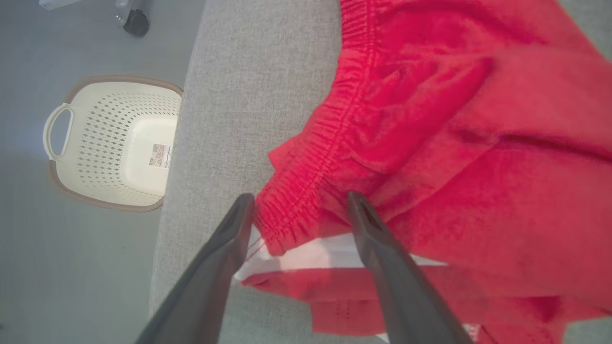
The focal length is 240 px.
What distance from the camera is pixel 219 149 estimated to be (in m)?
0.161

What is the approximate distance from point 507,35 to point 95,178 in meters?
0.648

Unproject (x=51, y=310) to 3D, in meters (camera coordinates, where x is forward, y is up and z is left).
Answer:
(0.594, -0.384, 0.678)

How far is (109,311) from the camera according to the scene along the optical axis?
0.563 metres

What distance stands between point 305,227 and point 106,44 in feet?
2.933

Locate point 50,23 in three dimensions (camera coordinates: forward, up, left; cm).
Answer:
(70.8, 46.6, 81.9)

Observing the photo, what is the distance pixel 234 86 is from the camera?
0.545ft

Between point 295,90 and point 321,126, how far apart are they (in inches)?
1.98

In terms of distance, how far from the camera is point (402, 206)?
104 millimetres

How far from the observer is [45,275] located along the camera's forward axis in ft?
1.967

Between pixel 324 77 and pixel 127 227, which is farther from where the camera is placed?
pixel 127 227

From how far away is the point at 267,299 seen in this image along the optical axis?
0.139 meters

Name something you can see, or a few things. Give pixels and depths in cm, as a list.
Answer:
- caster wheel [136, 22]: 63.7 cm
- cream perforated laundry basket [113, 143]: 51.7 cm
- garment [430, 143]: 10.4 cm

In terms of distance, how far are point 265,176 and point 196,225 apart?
0.059m

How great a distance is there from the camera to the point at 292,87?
154 mm

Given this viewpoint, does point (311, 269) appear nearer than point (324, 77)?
Yes

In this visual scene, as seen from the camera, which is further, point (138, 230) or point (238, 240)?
point (138, 230)

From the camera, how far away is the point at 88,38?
68.0 centimetres
